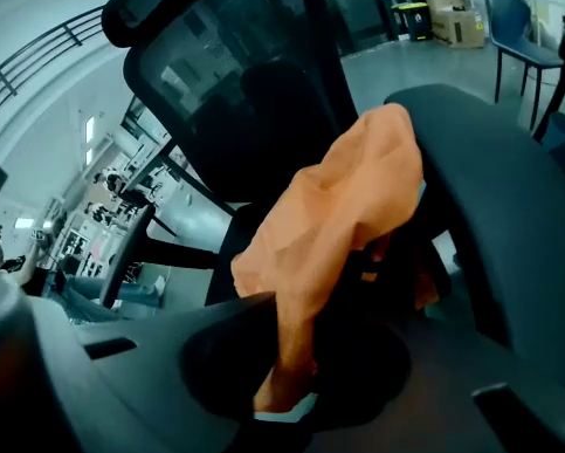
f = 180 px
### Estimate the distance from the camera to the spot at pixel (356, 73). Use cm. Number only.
178

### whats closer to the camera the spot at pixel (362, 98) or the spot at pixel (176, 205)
spot at pixel (362, 98)

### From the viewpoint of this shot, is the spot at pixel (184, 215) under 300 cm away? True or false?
true

